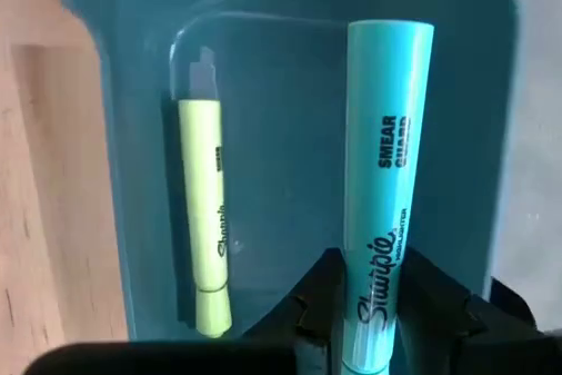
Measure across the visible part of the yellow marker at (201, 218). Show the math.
True span ≈ 1.7 cm
Endpoints: (189, 219), (224, 217)
Span in the image = √((224 − 189)² + (219 − 217)²) = 35 px
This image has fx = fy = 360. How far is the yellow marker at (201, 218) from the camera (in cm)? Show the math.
Depth = focal length × true span ÷ span in the image = 360 × 1.7 ÷ 35 = 17.5 cm
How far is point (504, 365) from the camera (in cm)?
4.6
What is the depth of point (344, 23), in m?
0.178
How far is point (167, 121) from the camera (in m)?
0.173
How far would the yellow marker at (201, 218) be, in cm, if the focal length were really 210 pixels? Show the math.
Depth = focal length × true span ÷ span in the image = 210 × 1.7 ÷ 35 = 10.2 cm
